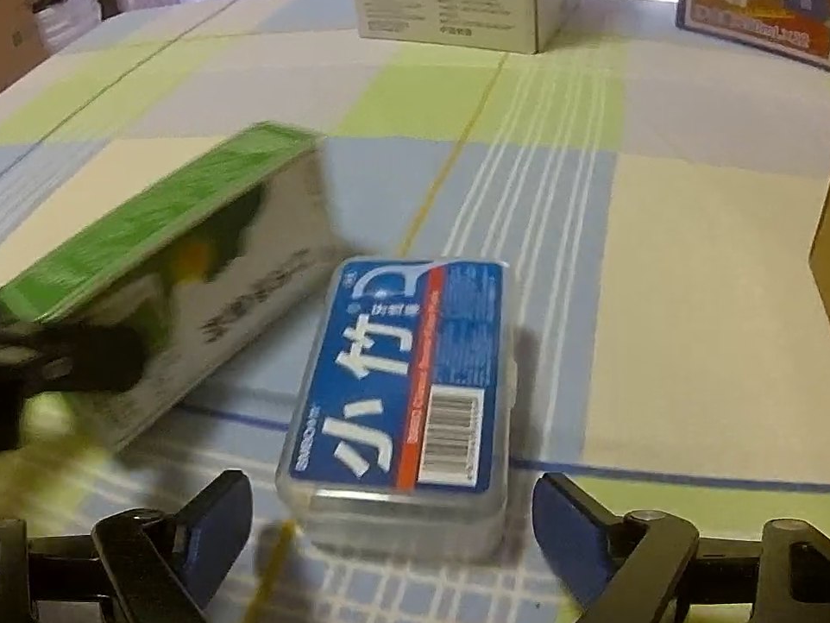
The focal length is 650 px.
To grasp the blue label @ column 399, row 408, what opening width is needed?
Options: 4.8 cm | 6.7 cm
4.8 cm
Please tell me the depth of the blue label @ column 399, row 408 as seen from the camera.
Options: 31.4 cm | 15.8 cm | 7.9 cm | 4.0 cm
15.8 cm
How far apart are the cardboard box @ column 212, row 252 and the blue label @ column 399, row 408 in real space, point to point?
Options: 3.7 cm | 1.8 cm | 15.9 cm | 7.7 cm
7.7 cm
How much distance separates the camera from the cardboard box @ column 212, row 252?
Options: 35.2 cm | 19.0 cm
19.0 cm
